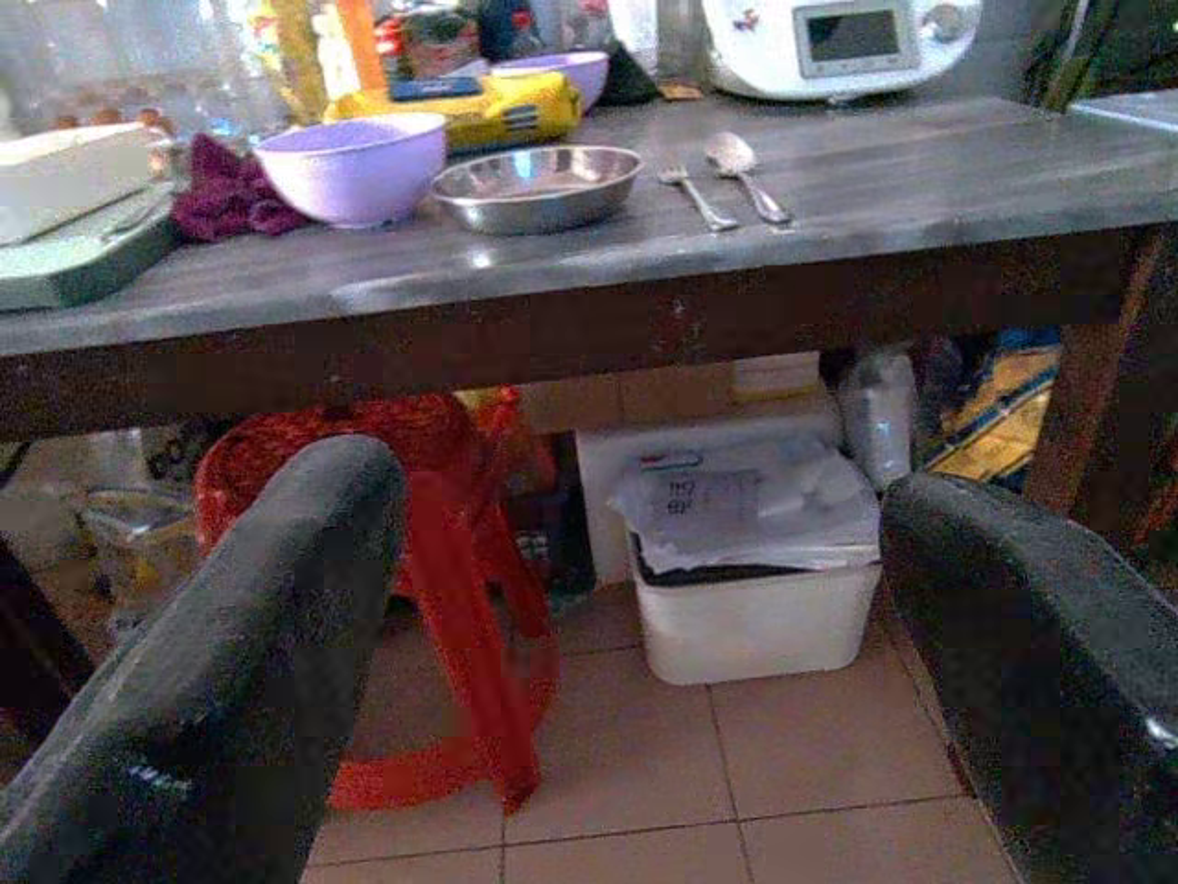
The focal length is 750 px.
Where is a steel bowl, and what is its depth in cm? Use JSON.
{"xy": [554, 175], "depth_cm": 57.7}
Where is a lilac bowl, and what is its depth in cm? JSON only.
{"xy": [354, 174], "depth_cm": 51.9}
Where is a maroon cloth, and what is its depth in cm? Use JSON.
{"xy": [230, 201], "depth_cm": 58.8}
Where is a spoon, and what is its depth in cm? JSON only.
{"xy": [729, 151], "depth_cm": 59.3}
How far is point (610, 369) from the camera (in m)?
0.530
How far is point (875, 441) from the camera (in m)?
0.988
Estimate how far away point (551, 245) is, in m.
0.485
